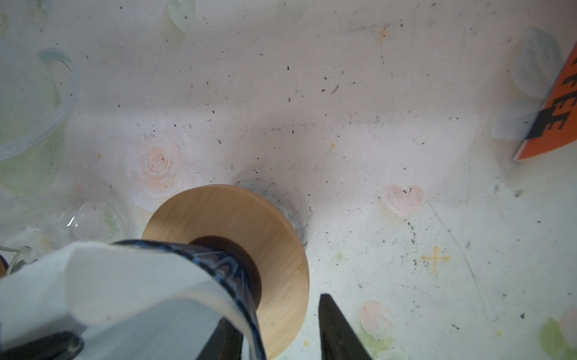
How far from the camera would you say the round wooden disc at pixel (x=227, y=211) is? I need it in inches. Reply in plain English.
The estimated depth of the round wooden disc at pixel (x=227, y=211) from the camera is 4.8 inches.

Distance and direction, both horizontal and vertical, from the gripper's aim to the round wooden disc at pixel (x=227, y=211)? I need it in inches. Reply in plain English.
The alignment correction needed for the round wooden disc at pixel (x=227, y=211) in the gripper's own frame is 1.3 inches left and 0.8 inches up.

